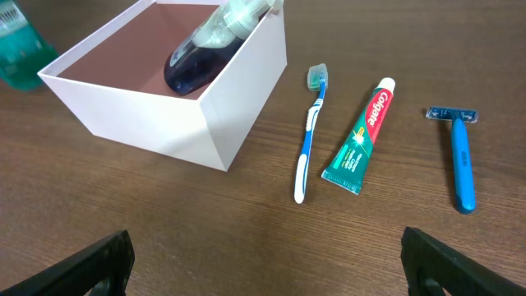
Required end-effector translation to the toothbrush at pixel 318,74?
right by 69 millimetres, up by 17 millimetres, forward by 262 millimetres

